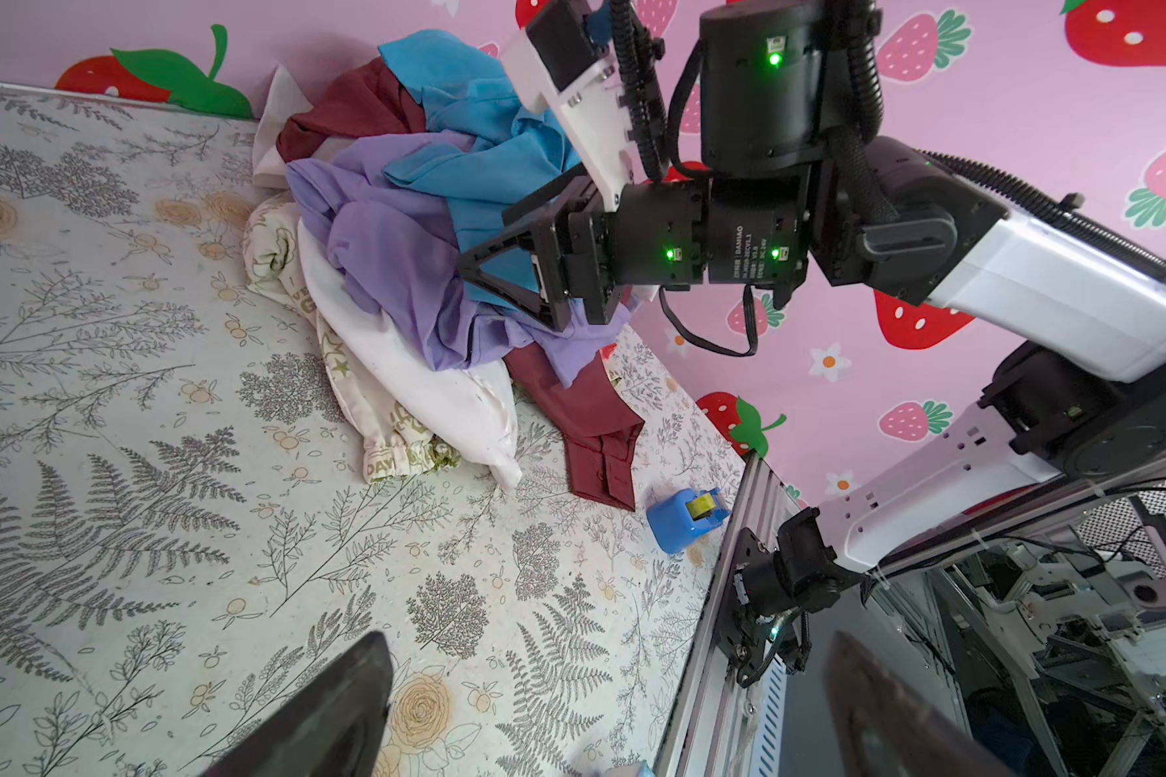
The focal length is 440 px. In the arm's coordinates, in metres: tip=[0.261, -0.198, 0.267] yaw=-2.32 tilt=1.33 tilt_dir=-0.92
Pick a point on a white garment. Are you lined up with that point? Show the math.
White garment: pixel (460, 400)
Where the gripper would land if lowered straight down: below the image
Error right in the image ≈ -0.013 m
Error up in the image ≈ 0.227 m
Image right, in the arm's axes = (cos(yaw), sin(yaw)) = (cos(-2.32), sin(-2.32)) = (-0.681, -0.732)
Image up, in the arm's axes = (-sin(yaw), cos(yaw)) = (0.732, -0.681)
Move = error right × image right + error up × image up = -0.013 × (-0.681, -0.732) + 0.227 × (0.732, -0.681) = (0.175, -0.145) m
Goal = tip + move = (0.261, -0.198) + (0.175, -0.145) = (0.436, -0.343) m
Distance to move = √(0.175² + (-0.145)²) = 0.227 m
Lined up (within 0.02 m)? 0.227 ≥ 0.02, so no
